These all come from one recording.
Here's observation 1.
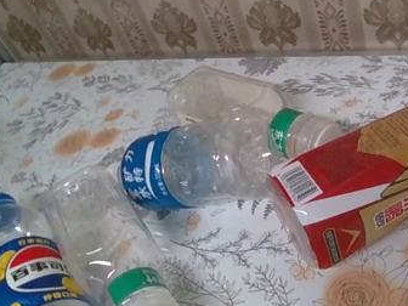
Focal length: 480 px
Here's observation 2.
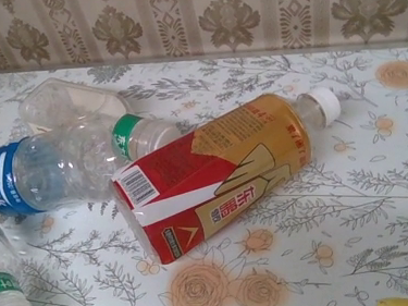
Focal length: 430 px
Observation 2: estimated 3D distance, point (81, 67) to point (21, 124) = 4 in.
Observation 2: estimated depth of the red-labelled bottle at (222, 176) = 11 in.
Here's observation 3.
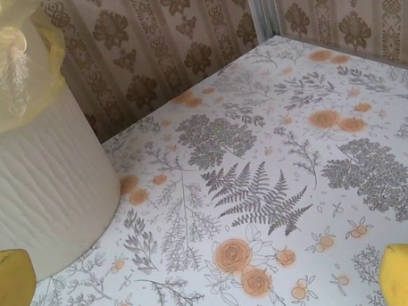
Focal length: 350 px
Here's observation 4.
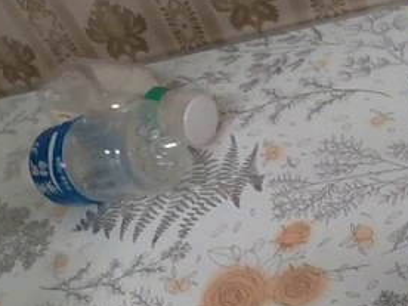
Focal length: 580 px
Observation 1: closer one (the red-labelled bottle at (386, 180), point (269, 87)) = The red-labelled bottle at (386, 180).
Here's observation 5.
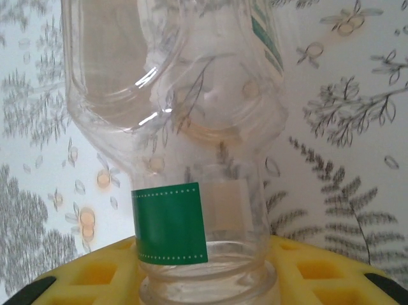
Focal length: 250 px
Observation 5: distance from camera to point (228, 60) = 4 in.
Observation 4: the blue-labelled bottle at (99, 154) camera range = 16 in.
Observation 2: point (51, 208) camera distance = 14 in.
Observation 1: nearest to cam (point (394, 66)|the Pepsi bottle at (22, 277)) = The Pepsi bottle at (22, 277).
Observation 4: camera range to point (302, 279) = 13 in.
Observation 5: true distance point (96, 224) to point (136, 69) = 3 in.
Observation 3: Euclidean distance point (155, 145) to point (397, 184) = 14 in.
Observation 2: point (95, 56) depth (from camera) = 22 in.
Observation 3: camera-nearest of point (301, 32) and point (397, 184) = Point (397, 184).
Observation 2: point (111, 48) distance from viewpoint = 22 in.
